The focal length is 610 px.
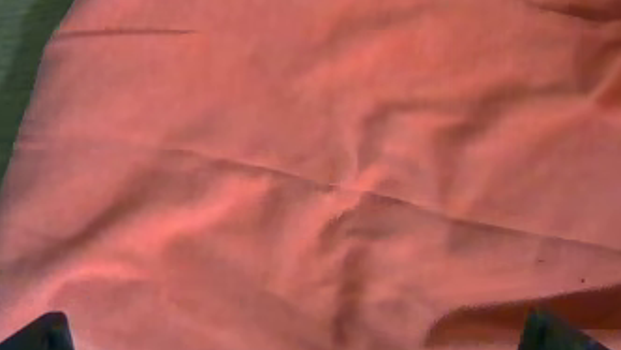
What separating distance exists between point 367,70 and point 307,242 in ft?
0.24

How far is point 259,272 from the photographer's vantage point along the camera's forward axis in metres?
0.24

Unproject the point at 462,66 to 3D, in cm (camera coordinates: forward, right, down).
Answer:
(25.2, 6.3, -4.5)

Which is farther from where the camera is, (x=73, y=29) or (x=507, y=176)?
(x=507, y=176)

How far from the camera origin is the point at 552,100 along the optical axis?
0.839ft

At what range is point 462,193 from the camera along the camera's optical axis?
0.824 feet

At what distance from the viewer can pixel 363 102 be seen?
24.7 centimetres

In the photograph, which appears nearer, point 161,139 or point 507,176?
point 161,139

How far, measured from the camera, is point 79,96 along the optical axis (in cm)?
22.5

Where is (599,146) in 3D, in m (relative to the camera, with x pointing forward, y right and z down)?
(0.258, 0.122, -0.012)

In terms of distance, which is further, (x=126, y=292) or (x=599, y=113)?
(x=599, y=113)

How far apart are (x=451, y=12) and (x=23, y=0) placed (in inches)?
6.84

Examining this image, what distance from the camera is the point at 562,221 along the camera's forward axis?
10.08 inches

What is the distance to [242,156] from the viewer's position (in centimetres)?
24.0

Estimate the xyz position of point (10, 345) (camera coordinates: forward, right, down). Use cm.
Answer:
(8.1, -4.0, 2.2)

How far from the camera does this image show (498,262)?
0.25m

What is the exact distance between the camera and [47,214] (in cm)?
21.9

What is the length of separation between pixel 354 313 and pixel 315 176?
2.21 inches

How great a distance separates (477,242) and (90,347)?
6.17 inches

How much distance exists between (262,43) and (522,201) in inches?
4.92

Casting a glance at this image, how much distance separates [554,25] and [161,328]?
0.20 meters
